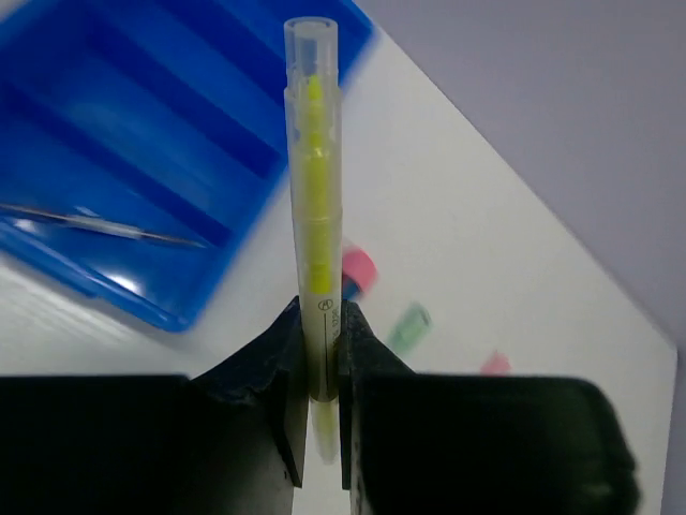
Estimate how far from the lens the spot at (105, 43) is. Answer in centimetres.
32.7 centimeters
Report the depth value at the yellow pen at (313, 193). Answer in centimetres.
8.6 centimeters
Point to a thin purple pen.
Not in this picture
